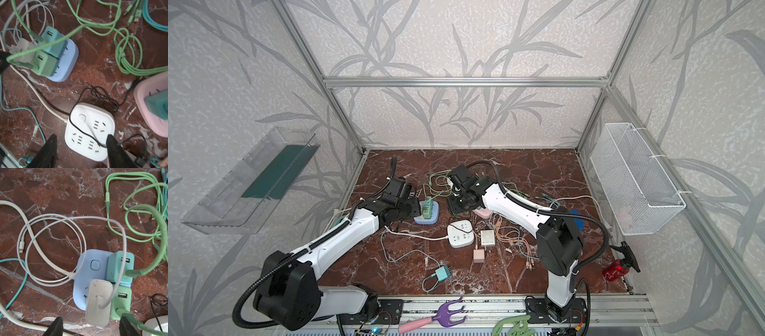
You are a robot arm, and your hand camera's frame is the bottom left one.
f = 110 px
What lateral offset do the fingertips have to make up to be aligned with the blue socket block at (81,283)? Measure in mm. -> 15 millimetres to the left
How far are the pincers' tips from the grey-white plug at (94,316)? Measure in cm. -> 2.2 centimetres
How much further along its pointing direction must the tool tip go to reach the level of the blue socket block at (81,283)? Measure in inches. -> 3.2 inches
